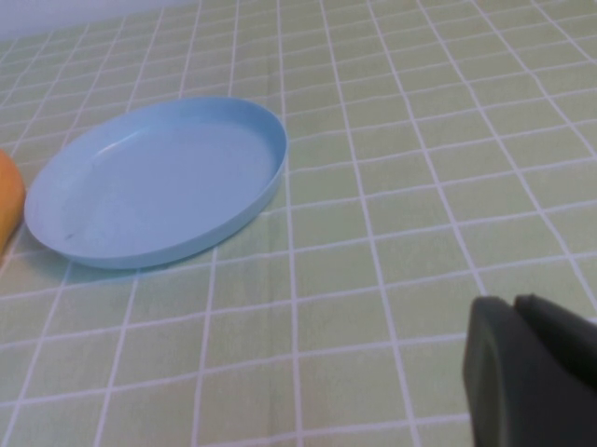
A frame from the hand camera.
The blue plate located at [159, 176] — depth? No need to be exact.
It's roughly 41 cm from the lens.
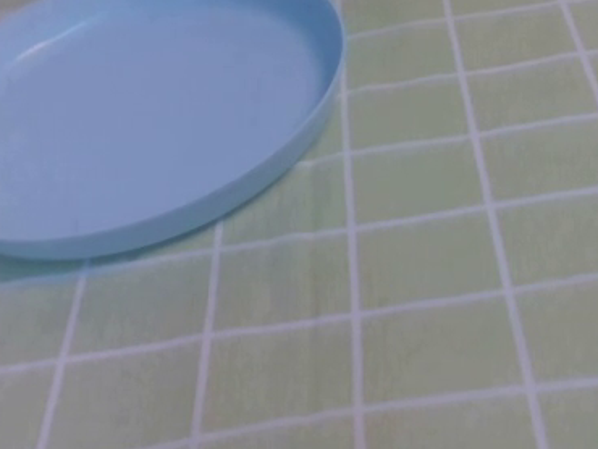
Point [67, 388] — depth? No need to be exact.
It's roughly 30 cm from the lens.
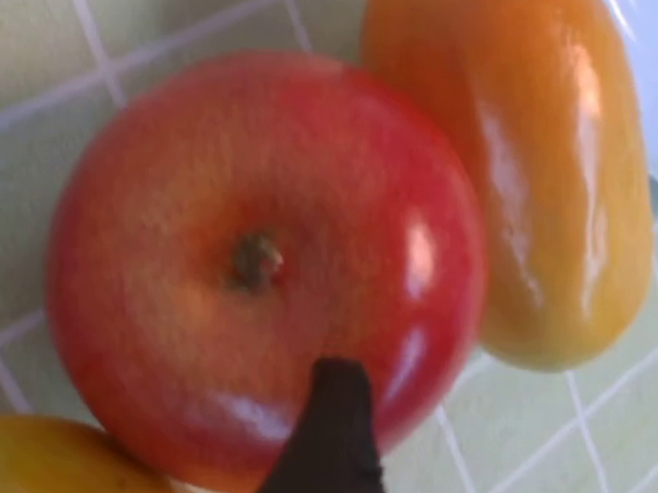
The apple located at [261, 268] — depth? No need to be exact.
It's roughly 13 cm from the lens.
